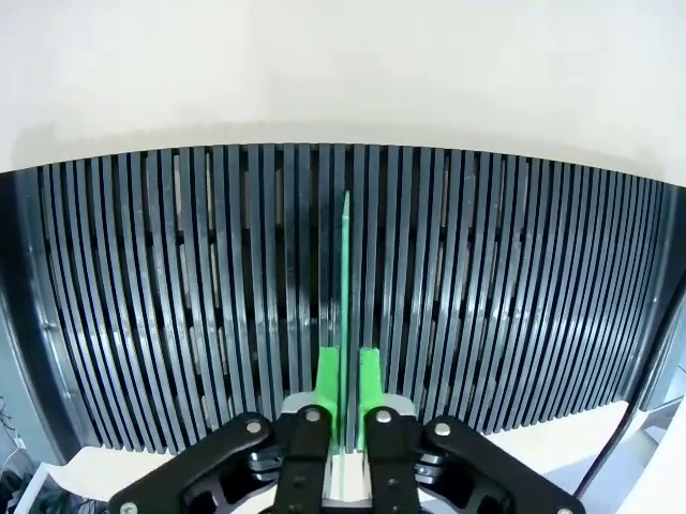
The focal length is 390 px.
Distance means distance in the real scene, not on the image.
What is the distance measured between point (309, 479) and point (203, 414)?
0.140 meters

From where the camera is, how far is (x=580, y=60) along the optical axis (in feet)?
0.607

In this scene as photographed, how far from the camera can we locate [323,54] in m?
0.172

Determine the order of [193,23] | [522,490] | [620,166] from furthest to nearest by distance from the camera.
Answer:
1. [620,166]
2. [193,23]
3. [522,490]

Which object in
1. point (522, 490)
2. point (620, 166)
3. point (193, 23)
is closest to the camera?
point (522, 490)

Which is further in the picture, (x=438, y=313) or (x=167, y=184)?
(x=438, y=313)

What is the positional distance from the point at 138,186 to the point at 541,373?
258 mm

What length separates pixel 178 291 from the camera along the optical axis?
17.6 centimetres

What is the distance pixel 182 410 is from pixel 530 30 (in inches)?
11.88

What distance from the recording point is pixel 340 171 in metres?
0.171

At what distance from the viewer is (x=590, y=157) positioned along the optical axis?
0.206m

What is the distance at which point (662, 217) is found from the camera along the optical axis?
20.3 cm

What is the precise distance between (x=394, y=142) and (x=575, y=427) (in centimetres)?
28.6

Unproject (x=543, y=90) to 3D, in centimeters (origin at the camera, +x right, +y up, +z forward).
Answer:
(12.0, 10.6, 18.9)

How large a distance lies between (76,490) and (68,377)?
15.8 cm

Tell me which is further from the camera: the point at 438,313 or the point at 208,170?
the point at 438,313

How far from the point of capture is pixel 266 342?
191 millimetres

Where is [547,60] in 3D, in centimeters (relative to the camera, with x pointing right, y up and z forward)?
(12.3, 12.5, 18.4)

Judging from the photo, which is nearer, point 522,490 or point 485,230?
point 522,490

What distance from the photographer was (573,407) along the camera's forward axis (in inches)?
9.45

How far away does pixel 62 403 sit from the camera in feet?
0.589

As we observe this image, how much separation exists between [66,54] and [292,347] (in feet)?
0.686

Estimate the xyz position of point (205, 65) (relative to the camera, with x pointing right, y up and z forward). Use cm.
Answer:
(-6.9, 10.1, 16.6)
